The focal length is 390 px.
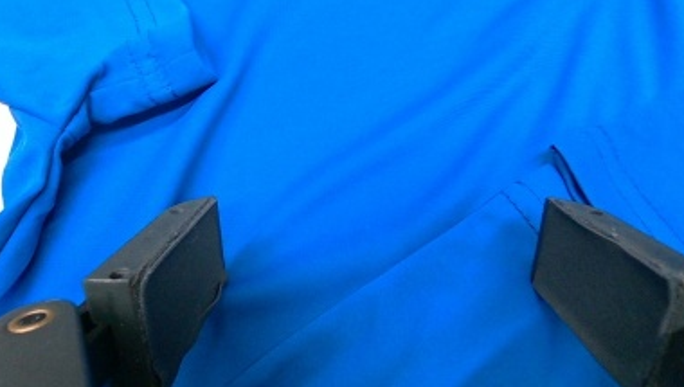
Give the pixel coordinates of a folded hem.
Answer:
[524, 195]

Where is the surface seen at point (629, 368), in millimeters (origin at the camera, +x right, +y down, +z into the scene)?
(52, 32, 69)

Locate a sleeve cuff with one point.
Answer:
(146, 69)

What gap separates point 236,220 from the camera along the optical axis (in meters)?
0.14

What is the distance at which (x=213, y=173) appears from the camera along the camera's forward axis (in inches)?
5.93

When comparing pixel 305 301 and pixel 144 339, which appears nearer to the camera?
pixel 144 339

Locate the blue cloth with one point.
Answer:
(366,119)

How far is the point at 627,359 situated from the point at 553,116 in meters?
0.12

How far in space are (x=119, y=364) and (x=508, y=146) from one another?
15.0 centimetres

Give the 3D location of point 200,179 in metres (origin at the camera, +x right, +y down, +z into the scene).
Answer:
(-0.054, -0.005, 0.149)

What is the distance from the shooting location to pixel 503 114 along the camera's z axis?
164mm

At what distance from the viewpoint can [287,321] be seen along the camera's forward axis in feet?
0.39

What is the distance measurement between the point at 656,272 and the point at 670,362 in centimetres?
1.5

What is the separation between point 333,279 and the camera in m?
0.13

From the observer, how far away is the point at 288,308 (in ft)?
0.40

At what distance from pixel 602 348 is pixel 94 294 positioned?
0.307 ft

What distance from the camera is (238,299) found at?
0.399 ft

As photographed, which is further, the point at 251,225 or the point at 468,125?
the point at 468,125

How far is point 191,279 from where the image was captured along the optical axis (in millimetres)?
81
